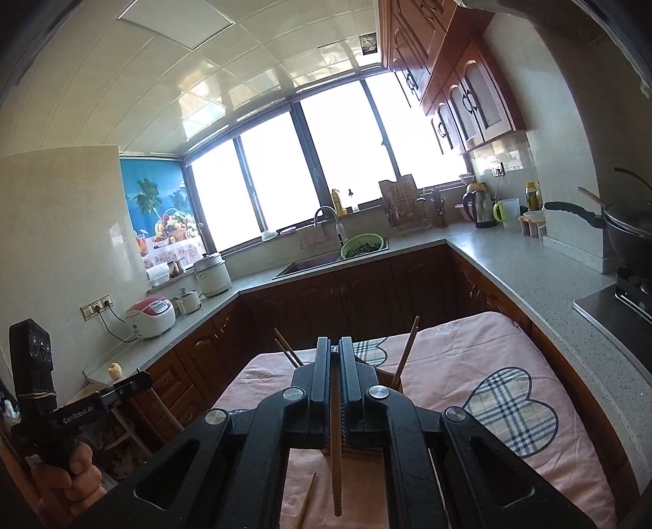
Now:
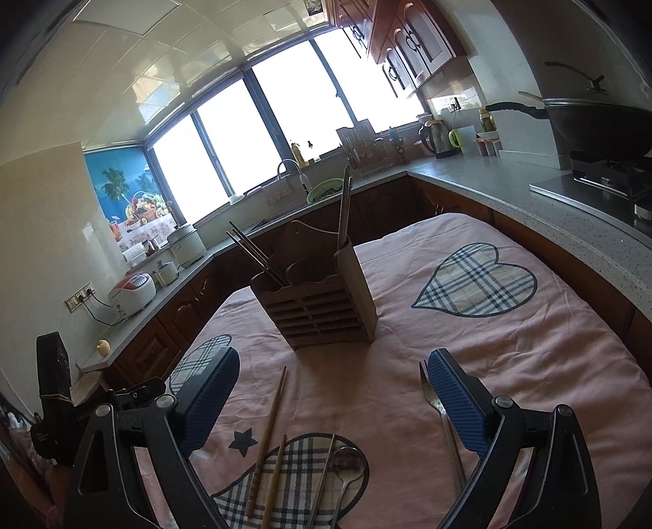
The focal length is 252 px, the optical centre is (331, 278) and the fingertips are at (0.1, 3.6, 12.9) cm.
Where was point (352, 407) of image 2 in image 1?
[375, 525]
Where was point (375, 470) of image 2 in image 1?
out of view
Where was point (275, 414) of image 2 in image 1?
[304, 517]
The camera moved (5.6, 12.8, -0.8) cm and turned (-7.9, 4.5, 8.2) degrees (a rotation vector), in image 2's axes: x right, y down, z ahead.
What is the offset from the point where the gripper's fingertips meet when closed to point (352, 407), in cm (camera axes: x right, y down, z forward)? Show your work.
Match in image 1: (375, 525)
Lens distortion: too large to triangulate
Estimated depth ≈ 24.1 cm
Right of the camera ≈ 2.3 cm
Down from the camera ≈ 13.7 cm
From the fingertips = (right, down, depth) − fingertips = (2.3, 13.7, 24.1) − (0.1, 3.6, 12.9) = (2.2, 10.1, 11.2) cm
If I closed now, would that point be between the fingertips? no
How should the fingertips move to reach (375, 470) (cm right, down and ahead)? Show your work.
Match in image 1: out of view, so can't triangulate
Estimated depth ≈ 16.8 cm
Right of the camera ≈ 3.9 cm
Down from the camera ≈ 16.6 cm
From the fingertips = (right, down, depth) − fingertips = (3.9, 16.6, 16.8) − (0.1, 3.6, 12.9) = (3.8, 13.0, 3.9) cm
If I closed now, would that point be between the fingertips? no
